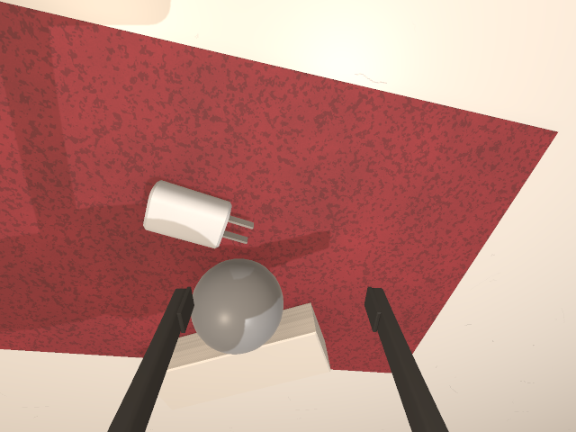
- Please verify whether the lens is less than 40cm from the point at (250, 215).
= Yes.
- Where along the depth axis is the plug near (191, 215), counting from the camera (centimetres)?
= 17.9
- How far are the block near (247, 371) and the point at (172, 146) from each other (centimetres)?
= 18.6
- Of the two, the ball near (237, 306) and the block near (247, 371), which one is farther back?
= block
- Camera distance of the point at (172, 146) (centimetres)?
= 17.8
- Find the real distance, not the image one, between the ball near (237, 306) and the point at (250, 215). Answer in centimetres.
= 6.2
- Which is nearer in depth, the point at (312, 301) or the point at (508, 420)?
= point at (312, 301)
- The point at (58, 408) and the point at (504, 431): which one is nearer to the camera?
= point at (58, 408)
